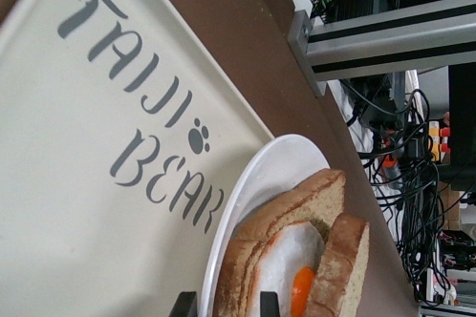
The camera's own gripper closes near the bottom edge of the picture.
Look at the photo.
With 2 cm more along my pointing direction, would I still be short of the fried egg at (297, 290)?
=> yes
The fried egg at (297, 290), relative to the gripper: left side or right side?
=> right
